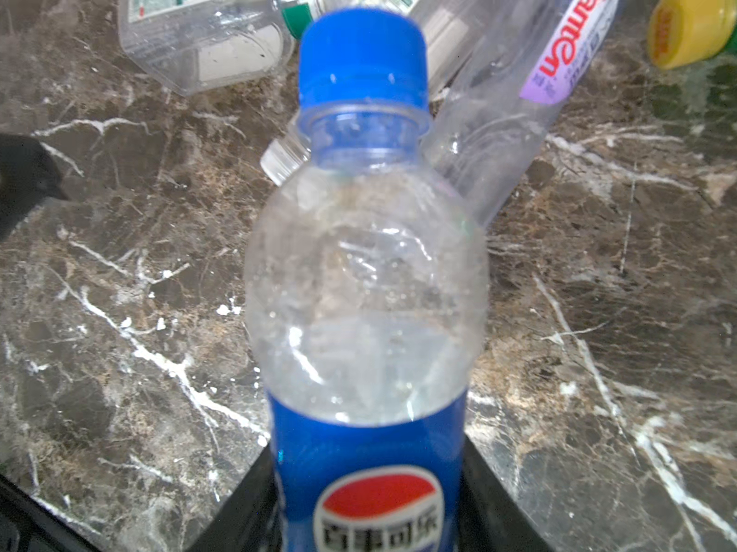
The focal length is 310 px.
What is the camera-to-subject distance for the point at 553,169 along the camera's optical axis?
181 mm

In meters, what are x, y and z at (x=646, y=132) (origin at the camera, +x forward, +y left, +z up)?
(0.169, -0.154, 0.075)

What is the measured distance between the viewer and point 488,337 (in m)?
0.186

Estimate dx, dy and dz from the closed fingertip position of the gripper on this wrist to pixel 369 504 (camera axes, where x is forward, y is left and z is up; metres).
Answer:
(-0.041, -0.001, 0.012)

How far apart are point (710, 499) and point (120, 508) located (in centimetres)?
40.0

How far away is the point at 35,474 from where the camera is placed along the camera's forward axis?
29.2cm

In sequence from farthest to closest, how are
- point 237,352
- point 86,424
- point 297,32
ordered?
point 86,424 → point 237,352 → point 297,32

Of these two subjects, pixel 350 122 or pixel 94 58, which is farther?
pixel 94 58

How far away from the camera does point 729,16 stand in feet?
0.416

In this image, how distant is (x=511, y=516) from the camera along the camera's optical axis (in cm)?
6.2

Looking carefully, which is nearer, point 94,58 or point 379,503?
point 379,503

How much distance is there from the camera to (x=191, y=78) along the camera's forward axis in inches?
8.69

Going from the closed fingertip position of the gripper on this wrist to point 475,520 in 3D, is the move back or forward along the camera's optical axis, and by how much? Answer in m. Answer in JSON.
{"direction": "back", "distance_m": 0.028}

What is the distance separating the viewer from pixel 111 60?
0.958ft

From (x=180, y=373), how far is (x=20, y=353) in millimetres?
201

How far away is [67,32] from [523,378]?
0.507m

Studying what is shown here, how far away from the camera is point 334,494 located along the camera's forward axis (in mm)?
55

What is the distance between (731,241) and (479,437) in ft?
0.532

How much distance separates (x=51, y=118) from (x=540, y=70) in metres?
0.437

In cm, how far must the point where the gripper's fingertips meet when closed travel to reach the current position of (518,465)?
13.1

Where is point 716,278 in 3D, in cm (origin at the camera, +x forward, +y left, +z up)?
(15.7, -17.8, -0.1)

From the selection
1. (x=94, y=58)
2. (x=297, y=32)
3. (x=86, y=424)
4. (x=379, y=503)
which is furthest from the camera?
(x=94, y=58)

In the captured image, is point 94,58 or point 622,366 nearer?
point 622,366

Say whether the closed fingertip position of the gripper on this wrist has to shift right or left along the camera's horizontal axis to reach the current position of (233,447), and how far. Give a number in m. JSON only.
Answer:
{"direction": "left", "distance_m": 0.100}

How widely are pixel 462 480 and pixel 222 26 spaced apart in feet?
0.829

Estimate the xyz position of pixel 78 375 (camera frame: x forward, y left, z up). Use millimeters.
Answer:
(283, 264, -84)

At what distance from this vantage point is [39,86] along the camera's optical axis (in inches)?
12.60
